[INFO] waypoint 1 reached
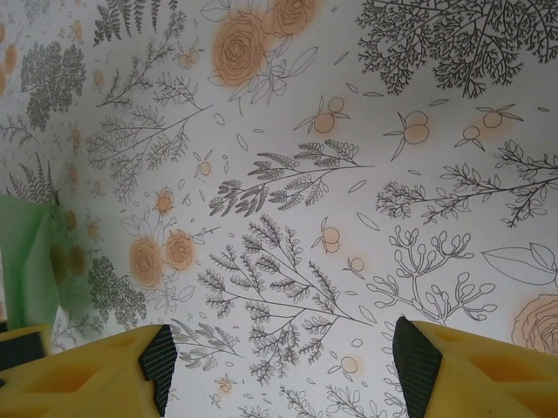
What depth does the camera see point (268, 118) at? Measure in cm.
20.0

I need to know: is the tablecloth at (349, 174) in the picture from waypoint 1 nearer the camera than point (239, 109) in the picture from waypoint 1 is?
Yes.

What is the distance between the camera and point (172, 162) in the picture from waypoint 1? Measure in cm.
24.6

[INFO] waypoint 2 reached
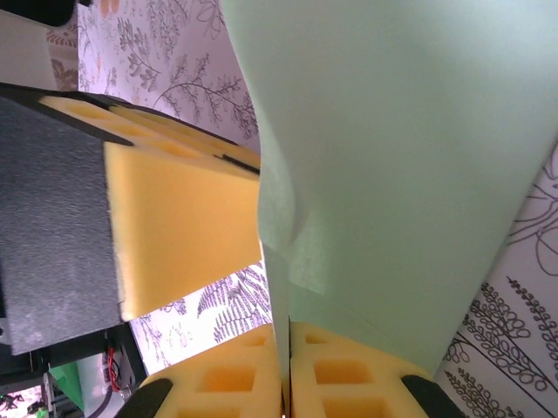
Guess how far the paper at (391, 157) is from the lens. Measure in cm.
8.4

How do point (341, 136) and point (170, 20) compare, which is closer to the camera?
point (341, 136)

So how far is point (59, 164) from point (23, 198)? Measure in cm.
1.2

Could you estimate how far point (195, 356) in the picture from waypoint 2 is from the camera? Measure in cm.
7.1

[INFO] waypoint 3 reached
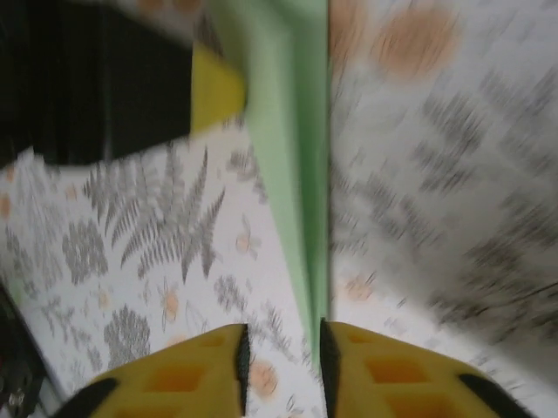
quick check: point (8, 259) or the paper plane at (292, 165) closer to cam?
paper plane at (292, 165)

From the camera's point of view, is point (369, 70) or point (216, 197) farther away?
point (216, 197)

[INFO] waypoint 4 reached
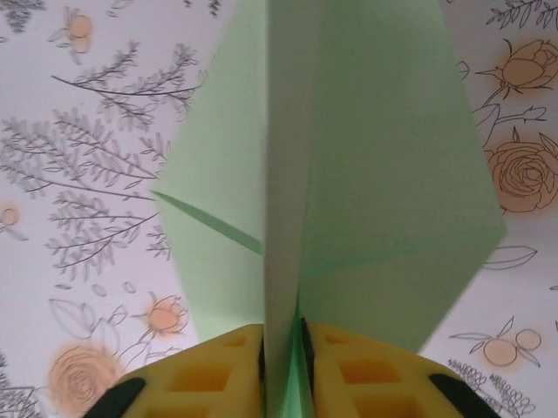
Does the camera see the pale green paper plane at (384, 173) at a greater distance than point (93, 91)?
No.

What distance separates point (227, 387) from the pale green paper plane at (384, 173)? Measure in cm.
8.3

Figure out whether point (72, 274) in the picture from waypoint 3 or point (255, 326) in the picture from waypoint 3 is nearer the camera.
point (255, 326) in the picture from waypoint 3

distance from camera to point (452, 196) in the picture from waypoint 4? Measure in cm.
11.9

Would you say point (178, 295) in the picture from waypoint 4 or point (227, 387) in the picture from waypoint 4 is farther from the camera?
point (178, 295) in the picture from waypoint 4

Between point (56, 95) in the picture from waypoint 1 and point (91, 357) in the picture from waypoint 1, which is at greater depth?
point (56, 95) in the picture from waypoint 1

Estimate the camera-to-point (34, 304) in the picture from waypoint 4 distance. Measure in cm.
16.1

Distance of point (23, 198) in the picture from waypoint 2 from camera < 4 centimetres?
No.

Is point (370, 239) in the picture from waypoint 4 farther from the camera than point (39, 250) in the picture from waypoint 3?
No.

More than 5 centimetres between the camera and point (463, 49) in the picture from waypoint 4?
Yes.

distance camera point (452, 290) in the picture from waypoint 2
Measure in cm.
7.7

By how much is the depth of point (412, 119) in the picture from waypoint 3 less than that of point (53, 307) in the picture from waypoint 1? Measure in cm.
20.4

